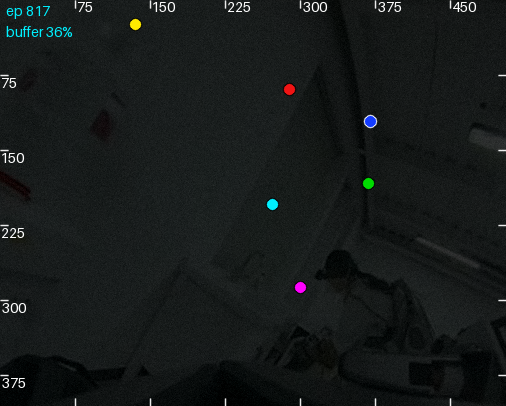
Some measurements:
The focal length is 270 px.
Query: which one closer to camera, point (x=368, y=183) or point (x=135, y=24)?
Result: point (x=135, y=24)
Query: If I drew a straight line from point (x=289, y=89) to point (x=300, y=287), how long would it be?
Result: 296 centimeters
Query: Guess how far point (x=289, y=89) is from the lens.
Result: 167 centimeters
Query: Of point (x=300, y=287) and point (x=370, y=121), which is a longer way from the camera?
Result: point (x=300, y=287)
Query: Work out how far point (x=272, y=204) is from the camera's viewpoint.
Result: 233 centimeters
